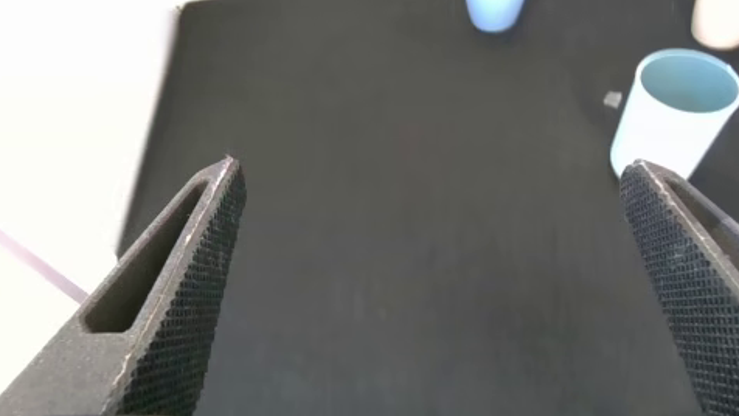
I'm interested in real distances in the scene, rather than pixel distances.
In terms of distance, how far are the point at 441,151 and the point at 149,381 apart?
416 millimetres

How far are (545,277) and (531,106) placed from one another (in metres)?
0.192

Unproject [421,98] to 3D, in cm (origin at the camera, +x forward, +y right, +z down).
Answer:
(52.1, 5.5, -11.4)

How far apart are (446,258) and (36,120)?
0.347 metres

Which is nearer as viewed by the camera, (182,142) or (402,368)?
(402,368)

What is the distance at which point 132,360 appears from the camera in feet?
0.244

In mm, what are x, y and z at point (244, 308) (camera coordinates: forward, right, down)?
(401, -98, 79)

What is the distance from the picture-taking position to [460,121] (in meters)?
0.493

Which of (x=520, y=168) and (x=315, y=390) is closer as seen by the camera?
(x=315, y=390)

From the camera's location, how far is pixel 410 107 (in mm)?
515

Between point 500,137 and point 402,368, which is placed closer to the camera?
point 402,368

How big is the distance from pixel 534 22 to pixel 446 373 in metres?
0.421

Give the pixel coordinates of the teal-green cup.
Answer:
(676, 112)

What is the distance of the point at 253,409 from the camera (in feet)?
1.155

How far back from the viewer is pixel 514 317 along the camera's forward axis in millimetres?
364

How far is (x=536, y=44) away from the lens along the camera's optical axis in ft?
1.792

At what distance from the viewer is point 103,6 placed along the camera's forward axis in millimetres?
518

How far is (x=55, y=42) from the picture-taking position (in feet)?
1.444
